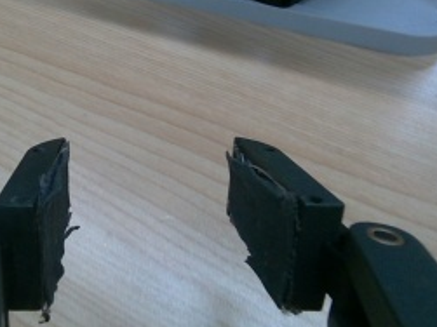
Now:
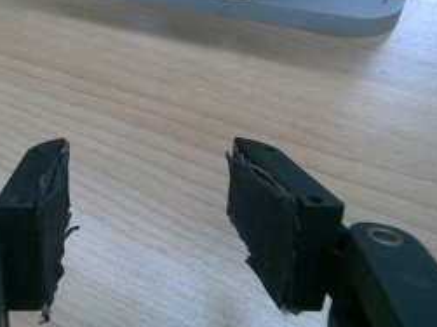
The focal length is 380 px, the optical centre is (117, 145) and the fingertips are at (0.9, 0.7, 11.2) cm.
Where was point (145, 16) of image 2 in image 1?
[177, 21]
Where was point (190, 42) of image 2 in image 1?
[225, 52]
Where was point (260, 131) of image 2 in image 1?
[303, 155]
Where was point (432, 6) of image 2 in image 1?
out of view
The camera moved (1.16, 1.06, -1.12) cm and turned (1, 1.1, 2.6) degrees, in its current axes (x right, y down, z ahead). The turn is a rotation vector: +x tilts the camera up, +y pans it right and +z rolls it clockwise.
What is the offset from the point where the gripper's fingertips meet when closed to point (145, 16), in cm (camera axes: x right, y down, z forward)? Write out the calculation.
Match in image 1: (177, 21)
Lens distortion: small
With the camera's turn undone = (177, 21) rotated by (-1, -1.1, -2.6) degrees = (164, 26)
Disparity in x = 164 − 145 = 19 px
Pixels from centre = 164 − 117 = 47 px
Depth = (focal length × move right − pixels from centre × move ahead) ÷ disparity = (380 × 1.16 − 47 × (-1.12)) ÷ 19 = (440.8 − (-52.64)) ÷ 19 = 493.44 ÷ 19 = 26.0 cm
Right of the camera = (x − centre x) × depth ÷ focal length = (145 − 117) × 26.0 ÷ 380 = 1.9 cm
Down from the camera = (y − centre y) × depth ÷ focal length = (16 − 145) × 26.0 ÷ 380 = -8.8 cm
Offset = (right, down, depth) − fingertips = (1.9, -8.8, 26.0) − (0.9, 0.7, 11.2) = (1.0, -9.5, 14.8) cm
Between the fingers? no
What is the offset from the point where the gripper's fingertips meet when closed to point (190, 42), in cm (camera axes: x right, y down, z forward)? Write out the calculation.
Match in image 1: (225, 52)
Lens distortion: small
With the camera's turn undone = (225, 52) rotated by (-1, -1.1, -2.6) degrees = (213, 55)
Disparity in x = 213 − 190 = 23 px
Pixels from centre = 213 − 117 = 96 px
Depth = (focal length × move right − pixels from centre × move ahead) ÷ disparity = (380 × 1.16 − 96 × (-1.12)) ÷ 23 = (440.8 − (-107.52)) ÷ 23 = 548.32 ÷ 23 = 23.8 cm
Right of the camera = (x − centre x) × depth ÷ focal length = (190 − 117) × 23.8 ÷ 380 = 4.6 cm
Down from the camera = (y − centre y) × depth ÷ focal length = (42 − 145) × 23.8 ÷ 380 = -6.5 cm
Offset = (right, down, depth) − fingertips = (4.6, -6.5, 23.8) − (0.9, 0.7, 11.2) = (3.7, -7.2, 12.6) cm
Between the fingers? no
